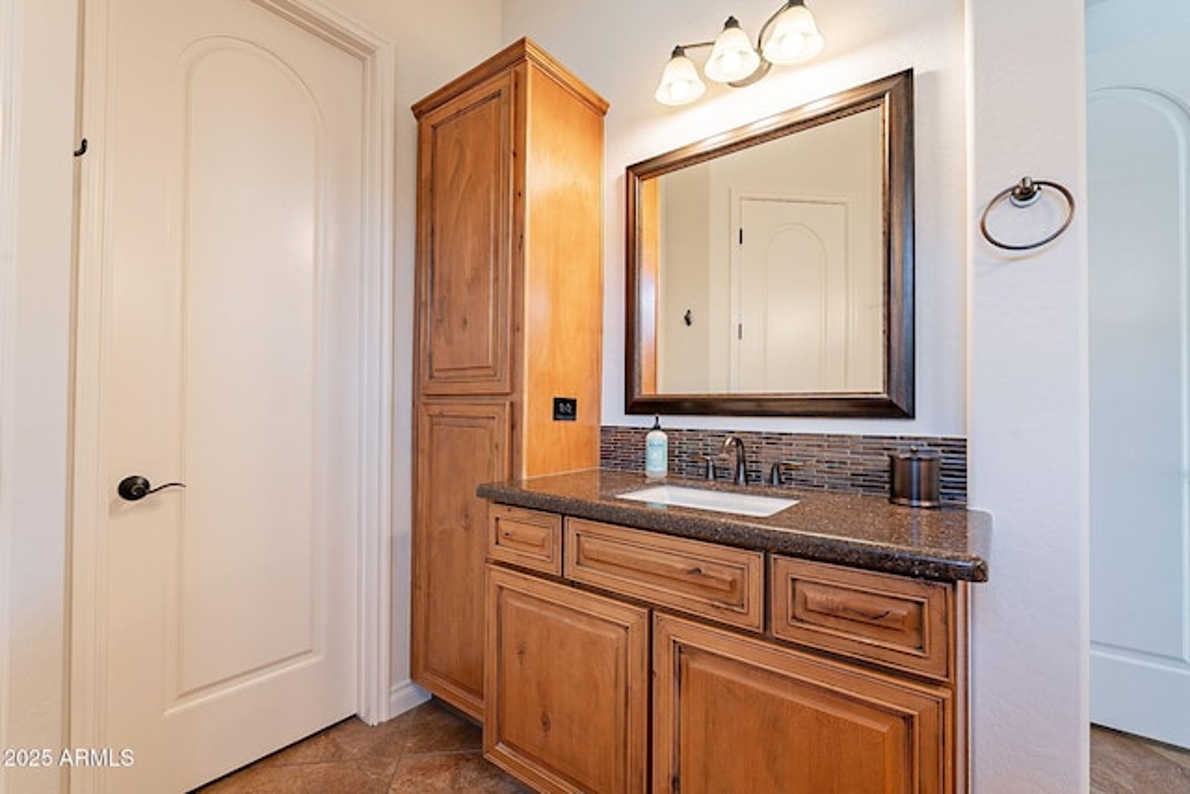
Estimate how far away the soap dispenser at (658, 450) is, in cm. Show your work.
Edge pixels: (656, 416), (656, 478)
True span ≈ 20.7 cm
Span in pixels = 478 − 416 = 62 px
Focal length ≈ 500 px
Distance from the camera = focal length × true span ÷ span in pixels = 500 × 20.7 ÷ 62 = 166.9 cm
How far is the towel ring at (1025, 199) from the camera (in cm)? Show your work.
Edge pixels: (979, 215), (1075, 215)
True span ≈ 20.5 cm
Span in pixels = 1075 − 979 = 96 px
Distance from the camera = focal length × true span ÷ span in pixels = 500 × 20.5 ÷ 96 = 106.8 cm
